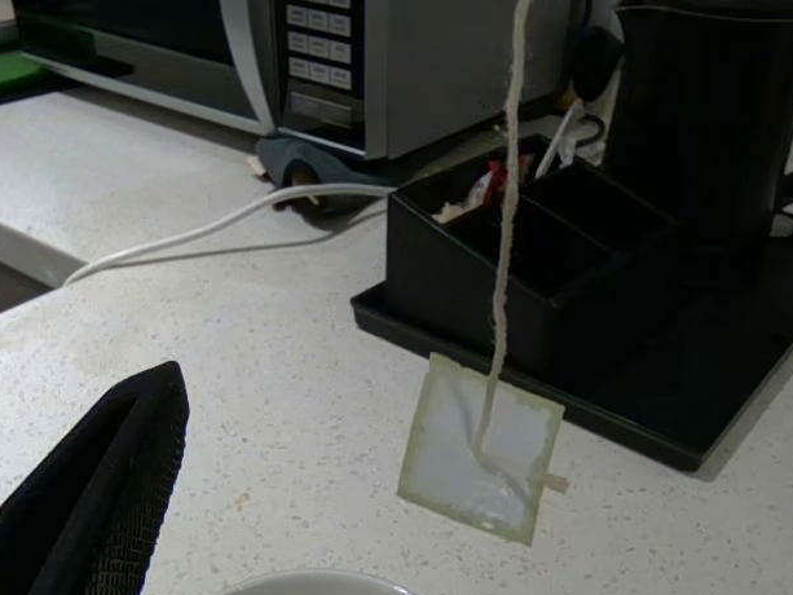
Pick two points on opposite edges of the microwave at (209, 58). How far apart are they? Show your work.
True size ≈ 49.2 cm
Edges: (34, 58), (509, 58)
Apparent size = 509 - 34 = 475 px
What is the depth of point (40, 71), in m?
0.89
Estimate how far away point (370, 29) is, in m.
0.64
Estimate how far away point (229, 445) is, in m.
0.44
